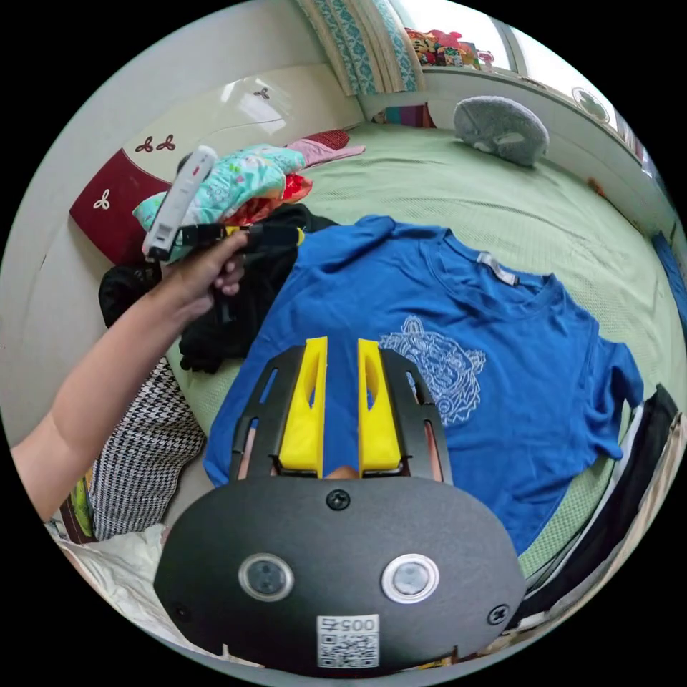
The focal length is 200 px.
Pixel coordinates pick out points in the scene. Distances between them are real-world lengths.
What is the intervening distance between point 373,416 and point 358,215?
406 mm

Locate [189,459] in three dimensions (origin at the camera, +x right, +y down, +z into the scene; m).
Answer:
(-0.764, 0.550, 0.698)

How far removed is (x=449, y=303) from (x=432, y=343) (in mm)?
62

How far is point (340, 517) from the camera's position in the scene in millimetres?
40

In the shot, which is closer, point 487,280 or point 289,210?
point 487,280

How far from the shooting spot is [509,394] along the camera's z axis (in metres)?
0.17

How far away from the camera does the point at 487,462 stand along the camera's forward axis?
6.08 inches

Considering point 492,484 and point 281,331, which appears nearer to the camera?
point 492,484

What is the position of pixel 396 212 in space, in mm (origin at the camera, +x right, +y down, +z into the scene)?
(99, -264, 333)

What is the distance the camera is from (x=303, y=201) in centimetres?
47.4

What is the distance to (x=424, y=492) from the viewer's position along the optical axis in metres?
0.04

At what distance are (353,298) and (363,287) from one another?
0.02 metres

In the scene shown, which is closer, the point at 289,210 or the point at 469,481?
the point at 469,481

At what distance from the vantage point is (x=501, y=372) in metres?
0.18

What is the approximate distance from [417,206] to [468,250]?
162 mm

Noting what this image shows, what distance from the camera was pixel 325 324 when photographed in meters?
0.25

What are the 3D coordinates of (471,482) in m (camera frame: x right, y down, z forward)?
(0.130, 0.140, 0.152)

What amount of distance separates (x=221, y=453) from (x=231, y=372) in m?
0.14

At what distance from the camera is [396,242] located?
28.6cm

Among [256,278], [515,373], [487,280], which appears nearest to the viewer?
[515,373]

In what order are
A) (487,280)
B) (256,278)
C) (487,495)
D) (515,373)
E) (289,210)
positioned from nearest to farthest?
1. (487,495)
2. (515,373)
3. (487,280)
4. (256,278)
5. (289,210)

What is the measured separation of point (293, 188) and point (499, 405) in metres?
0.76

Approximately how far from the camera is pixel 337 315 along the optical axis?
252 mm
